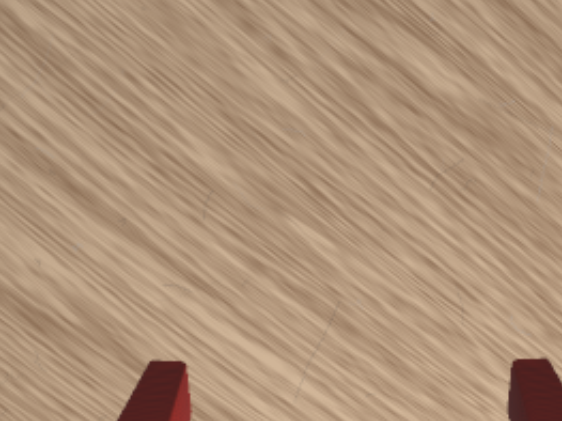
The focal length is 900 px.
How far from the camera would you say point [229, 107] is (inches)? Leave out the unit.

13.0

How far from the camera would you say point [41, 304] is (inches)? Leave out the unit.

13.8

How far from the camera would you say point [317, 24] is (inches)? Leave out the unit.

12.7

How far from the camera would you say point [513, 244] is (inches)? Leave out the unit.

13.4

How far from the camera would you say point [97, 120] is (inches)? Leave out the unit.

13.1

